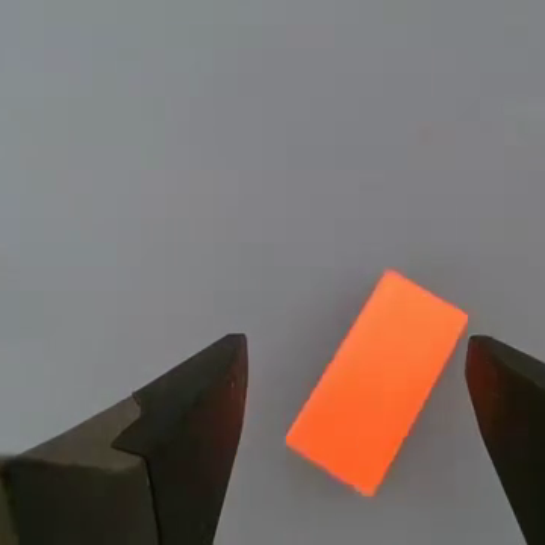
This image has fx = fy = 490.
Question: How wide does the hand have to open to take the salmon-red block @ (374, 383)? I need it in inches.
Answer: Best guess: 1.2 inches.

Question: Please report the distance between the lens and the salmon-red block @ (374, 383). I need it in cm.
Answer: Maybe 14.4 centimetres.

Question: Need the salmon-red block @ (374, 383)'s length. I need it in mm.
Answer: That's around 61 millimetres.

